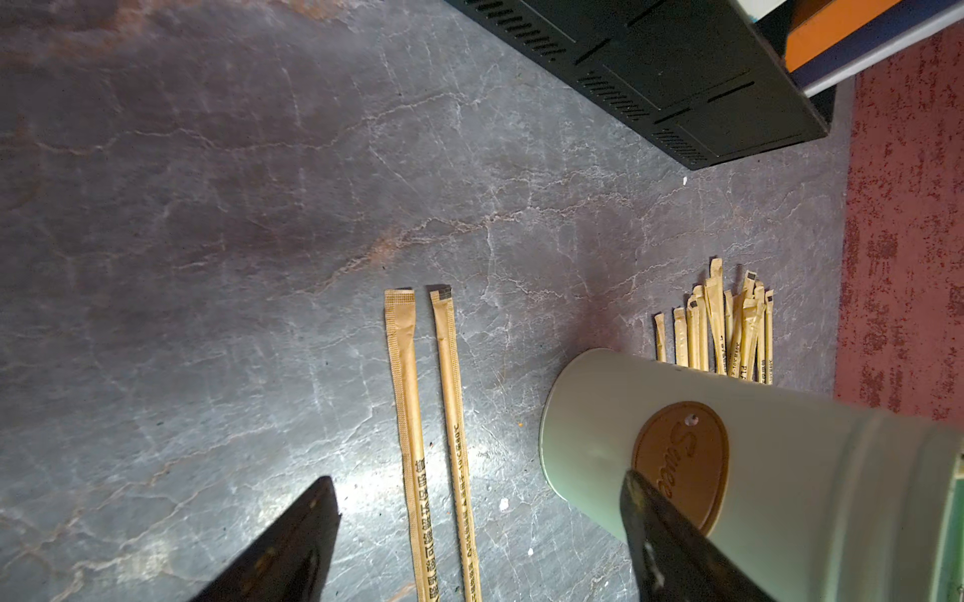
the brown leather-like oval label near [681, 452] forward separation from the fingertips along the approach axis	1.7 inches.
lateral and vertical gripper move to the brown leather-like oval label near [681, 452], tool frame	Right by 3.6 inches, down by 1.5 inches.
